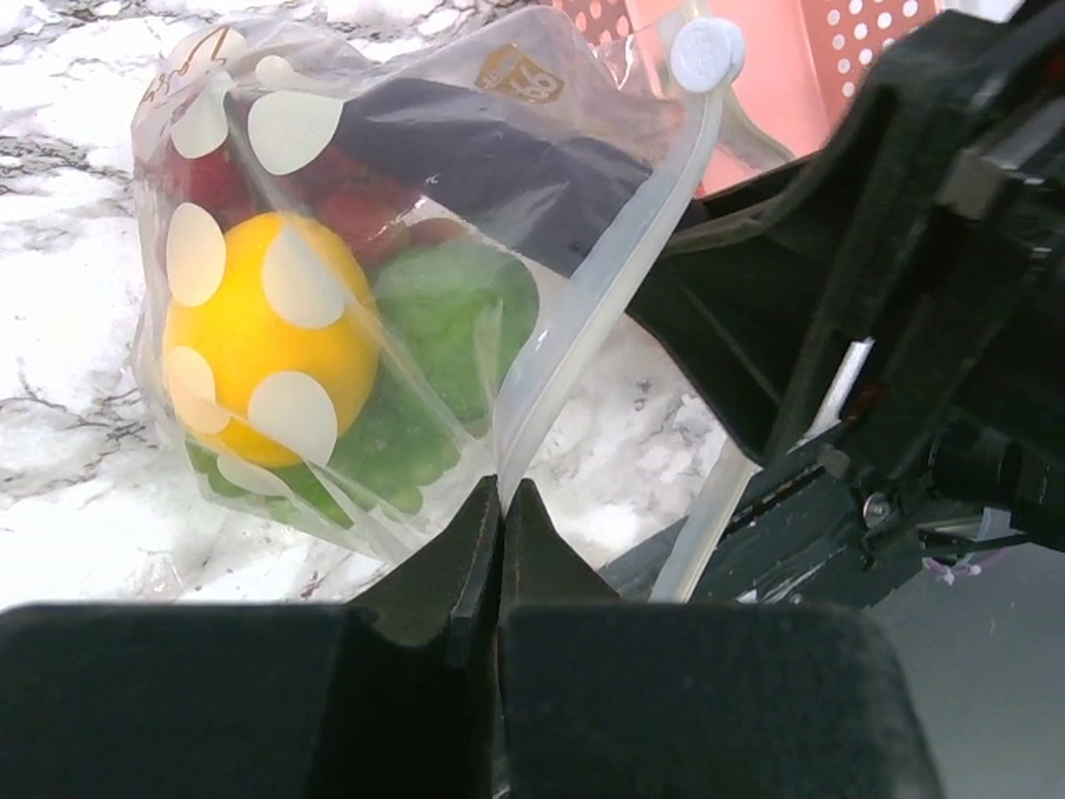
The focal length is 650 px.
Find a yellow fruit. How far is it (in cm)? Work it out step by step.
Position in the image: (272, 332)
Edges: (265, 466), (276, 214)
Apparent size = sqrt((276 - 265)^2 + (466 - 214)^2) = 252 px
Real size: about 7.6 cm
Distance = focal length * real size / apparent size = 650 * 7.6 / 252 = 19.6 cm
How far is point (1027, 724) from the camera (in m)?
0.634
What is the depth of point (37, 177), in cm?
26.6
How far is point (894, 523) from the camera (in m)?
0.509
